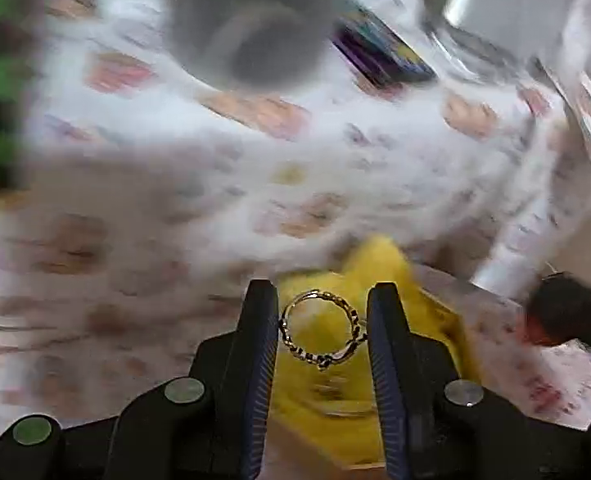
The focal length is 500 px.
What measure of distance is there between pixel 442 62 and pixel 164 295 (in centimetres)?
21.5

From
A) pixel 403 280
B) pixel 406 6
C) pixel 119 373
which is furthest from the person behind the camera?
pixel 406 6

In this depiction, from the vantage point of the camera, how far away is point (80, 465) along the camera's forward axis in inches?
2.73

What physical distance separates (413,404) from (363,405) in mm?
194

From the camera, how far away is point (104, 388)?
252 mm

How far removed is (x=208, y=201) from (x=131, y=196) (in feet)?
0.13

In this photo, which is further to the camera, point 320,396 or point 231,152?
point 320,396

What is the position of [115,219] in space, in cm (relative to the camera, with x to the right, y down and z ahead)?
(-7.8, -0.7, 20.8)

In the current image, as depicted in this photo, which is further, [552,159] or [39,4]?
[552,159]

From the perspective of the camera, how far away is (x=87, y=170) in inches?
7.18

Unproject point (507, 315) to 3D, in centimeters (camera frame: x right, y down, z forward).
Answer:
(16.2, 6.3, 36.3)

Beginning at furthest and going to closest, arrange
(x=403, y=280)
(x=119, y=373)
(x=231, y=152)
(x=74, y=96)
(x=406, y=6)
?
(x=406, y=6)
(x=403, y=280)
(x=119, y=373)
(x=231, y=152)
(x=74, y=96)

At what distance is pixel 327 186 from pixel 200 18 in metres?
0.11

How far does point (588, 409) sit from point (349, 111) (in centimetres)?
28.9

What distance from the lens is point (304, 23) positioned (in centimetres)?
19.9

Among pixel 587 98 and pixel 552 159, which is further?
pixel 552 159

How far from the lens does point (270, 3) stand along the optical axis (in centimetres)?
18.6

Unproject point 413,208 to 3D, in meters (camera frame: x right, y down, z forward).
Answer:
(0.073, -0.019, 0.305)

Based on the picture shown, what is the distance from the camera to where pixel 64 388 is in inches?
9.65

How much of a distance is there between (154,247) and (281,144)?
3.10 inches

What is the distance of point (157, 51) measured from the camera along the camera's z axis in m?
0.22

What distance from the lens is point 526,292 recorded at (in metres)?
0.46

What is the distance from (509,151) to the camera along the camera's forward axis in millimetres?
322
